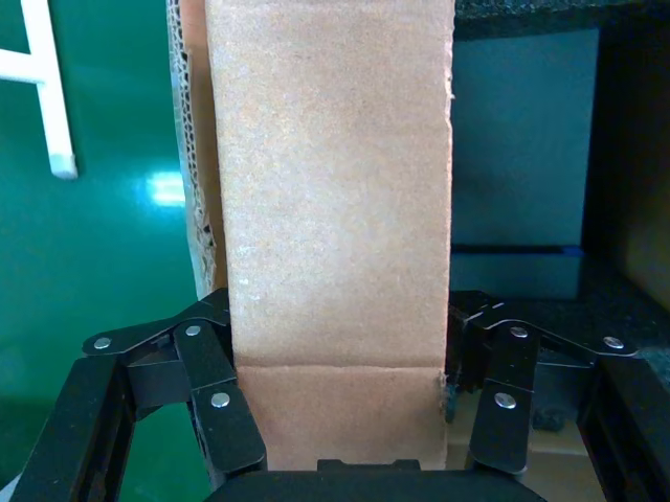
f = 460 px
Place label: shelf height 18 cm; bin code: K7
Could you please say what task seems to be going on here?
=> The gripper seems to be handling a piece of brown cardboard, perhaps a box flap.
Which object has the greater depth, pixel [91, 143] or pixel [277, 297]?
=> Pixel [91, 143].
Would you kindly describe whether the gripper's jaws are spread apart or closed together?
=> The gripper's jaws are spread apart, with brown cardboard between them.
Give me the depth of the spot near [333, 200]. Answer in metres.
=> Approximately 0.113 meters.
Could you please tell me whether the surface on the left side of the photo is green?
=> Yes, it is green.
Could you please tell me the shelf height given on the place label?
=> 18 cm
